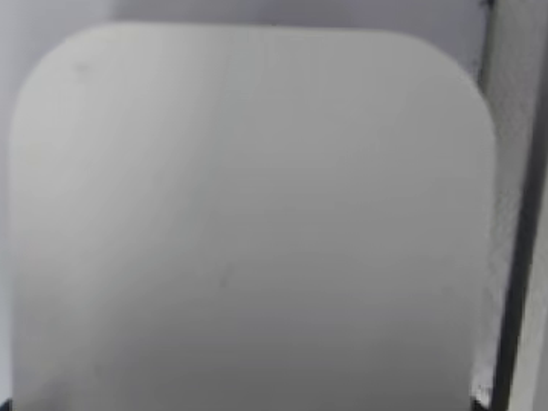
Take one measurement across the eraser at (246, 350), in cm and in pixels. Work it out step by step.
Physical span ≈ 6.1 cm
Edge pixels: (14, 350), (473, 350)
Apparent span = 473 - 14 = 459 px
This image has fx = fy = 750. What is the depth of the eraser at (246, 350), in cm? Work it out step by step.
Depth = focal length × physical span / apparent span = 750 × 6.1 / 459 = 10.0 cm
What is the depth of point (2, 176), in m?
0.144
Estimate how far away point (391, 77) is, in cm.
9.3
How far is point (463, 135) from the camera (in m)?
0.094
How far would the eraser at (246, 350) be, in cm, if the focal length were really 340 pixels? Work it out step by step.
Depth = focal length × physical span / apparent span = 340 × 6.1 / 459 = 4.5 cm
